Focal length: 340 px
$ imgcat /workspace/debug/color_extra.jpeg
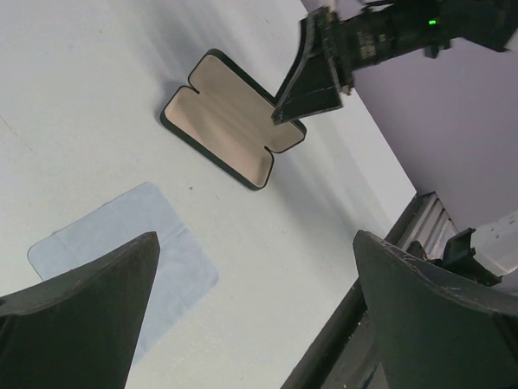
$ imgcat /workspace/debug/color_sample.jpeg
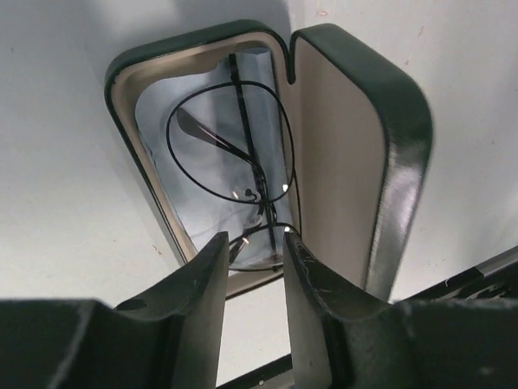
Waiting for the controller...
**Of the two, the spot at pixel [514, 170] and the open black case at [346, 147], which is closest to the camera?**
The open black case at [346, 147].

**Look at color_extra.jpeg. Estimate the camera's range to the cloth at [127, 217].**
34.1 centimeters.

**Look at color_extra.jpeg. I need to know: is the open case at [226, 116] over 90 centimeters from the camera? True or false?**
False.

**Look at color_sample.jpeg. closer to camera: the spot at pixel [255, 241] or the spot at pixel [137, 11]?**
The spot at pixel [137, 11].

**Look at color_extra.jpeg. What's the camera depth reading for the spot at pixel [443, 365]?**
7.9 centimeters.

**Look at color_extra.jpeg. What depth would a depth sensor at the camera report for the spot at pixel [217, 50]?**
39.7 centimeters.

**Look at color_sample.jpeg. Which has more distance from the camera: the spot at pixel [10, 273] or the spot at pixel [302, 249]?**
The spot at pixel [10, 273].

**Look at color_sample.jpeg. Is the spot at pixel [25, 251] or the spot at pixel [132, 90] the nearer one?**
The spot at pixel [132, 90].

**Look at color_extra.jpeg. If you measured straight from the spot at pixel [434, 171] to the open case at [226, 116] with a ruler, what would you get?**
57.5 centimeters.

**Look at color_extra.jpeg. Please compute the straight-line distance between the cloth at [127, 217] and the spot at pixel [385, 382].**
41.8 centimeters.

